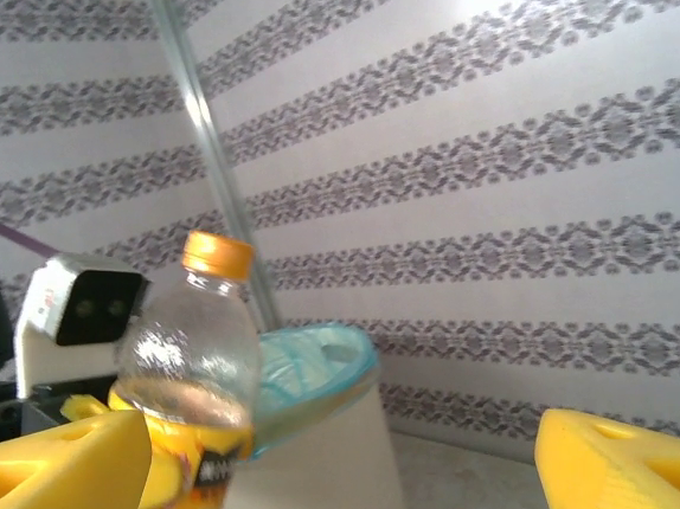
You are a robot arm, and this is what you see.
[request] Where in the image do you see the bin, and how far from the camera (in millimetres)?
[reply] (318,442), 476 mm
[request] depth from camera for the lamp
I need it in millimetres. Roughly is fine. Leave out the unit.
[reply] Not in frame.
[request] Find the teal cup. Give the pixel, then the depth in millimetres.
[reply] Not visible.
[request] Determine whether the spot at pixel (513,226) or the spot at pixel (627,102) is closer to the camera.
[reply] spot at pixel (627,102)
